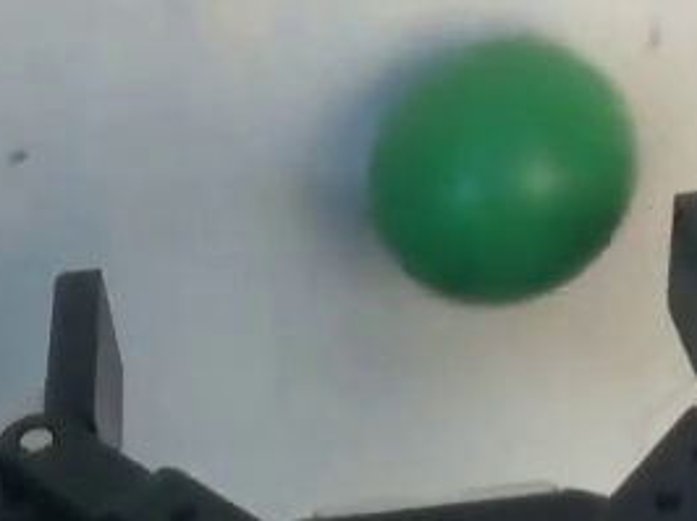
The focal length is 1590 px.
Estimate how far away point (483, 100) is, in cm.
25.3
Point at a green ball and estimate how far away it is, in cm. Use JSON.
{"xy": [501, 161], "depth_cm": 25.1}
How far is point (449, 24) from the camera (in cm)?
27.4
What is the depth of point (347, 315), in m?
0.315
